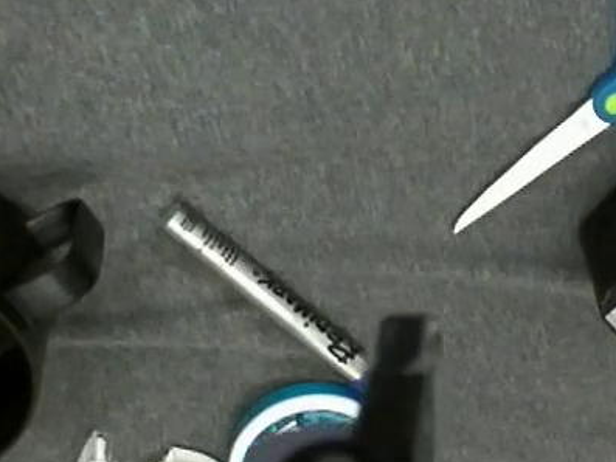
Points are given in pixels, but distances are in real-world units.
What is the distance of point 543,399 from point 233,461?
0.15m

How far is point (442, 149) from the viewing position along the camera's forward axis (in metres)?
0.51

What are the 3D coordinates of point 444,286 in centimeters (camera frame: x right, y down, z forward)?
(6.5, 2.6, 53.7)

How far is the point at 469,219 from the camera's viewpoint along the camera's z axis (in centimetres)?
52.3

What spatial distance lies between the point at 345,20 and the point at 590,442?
0.850 ft

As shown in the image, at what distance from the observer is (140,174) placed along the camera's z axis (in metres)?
0.50

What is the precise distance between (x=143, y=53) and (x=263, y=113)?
0.05m

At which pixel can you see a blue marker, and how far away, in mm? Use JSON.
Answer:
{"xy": [258, 284], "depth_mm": 521}

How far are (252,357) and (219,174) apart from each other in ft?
0.30

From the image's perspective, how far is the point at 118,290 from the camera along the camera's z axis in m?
0.53

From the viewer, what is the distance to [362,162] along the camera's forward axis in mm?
510

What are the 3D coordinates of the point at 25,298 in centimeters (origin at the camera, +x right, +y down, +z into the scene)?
(-9.5, 2.4, 42.6)

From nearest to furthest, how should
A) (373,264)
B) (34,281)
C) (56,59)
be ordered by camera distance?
1. (34,281)
2. (56,59)
3. (373,264)

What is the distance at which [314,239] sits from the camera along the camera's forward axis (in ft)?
1.72

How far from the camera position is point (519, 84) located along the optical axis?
500mm

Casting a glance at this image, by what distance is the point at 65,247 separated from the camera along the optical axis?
441 mm

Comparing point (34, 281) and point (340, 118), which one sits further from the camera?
point (340, 118)

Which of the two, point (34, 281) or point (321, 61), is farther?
point (321, 61)
